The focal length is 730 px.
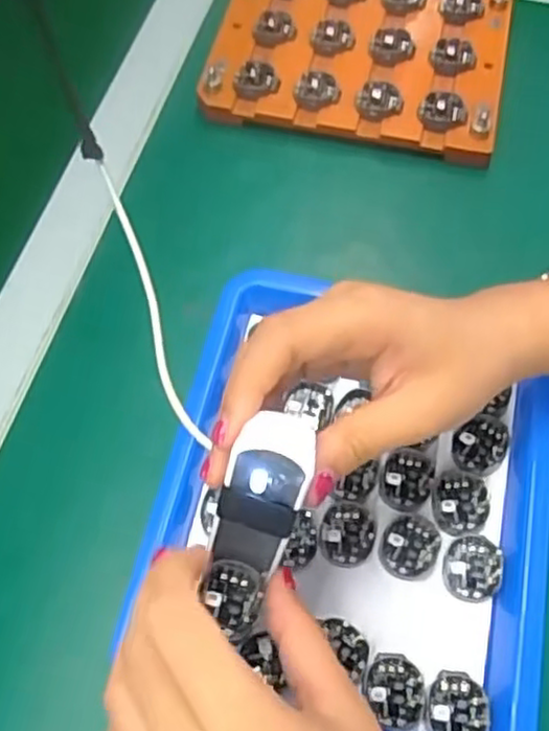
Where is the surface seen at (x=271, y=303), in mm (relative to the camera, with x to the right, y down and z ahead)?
(-2, -34, 398)

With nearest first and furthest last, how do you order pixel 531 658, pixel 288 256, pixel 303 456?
pixel 303 456
pixel 531 658
pixel 288 256

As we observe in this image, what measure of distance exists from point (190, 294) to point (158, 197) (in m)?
0.072

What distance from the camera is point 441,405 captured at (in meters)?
0.270

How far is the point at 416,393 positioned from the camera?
267 mm

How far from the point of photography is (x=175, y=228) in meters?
0.436

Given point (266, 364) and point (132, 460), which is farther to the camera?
point (132, 460)

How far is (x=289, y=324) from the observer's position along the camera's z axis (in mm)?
247

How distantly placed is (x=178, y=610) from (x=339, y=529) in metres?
0.140

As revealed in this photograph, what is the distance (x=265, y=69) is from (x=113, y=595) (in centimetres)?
33.0

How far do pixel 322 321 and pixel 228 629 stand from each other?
4.62 inches

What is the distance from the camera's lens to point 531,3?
0.525 m

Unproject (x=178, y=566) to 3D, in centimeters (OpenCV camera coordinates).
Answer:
(-3.2, 6.5, 23.9)

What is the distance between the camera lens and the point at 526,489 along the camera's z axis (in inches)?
14.15

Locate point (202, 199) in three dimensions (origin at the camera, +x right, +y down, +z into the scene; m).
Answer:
(-0.045, -0.102, 0.445)

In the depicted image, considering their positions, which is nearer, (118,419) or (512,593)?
(512,593)

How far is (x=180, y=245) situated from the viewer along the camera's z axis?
43.0 cm

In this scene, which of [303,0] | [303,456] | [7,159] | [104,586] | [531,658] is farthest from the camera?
[7,159]

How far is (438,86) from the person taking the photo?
0.465 metres

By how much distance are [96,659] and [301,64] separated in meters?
0.372

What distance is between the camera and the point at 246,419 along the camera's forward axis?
0.244 meters

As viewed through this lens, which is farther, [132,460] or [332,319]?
[132,460]

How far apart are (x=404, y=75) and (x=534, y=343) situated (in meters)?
0.245
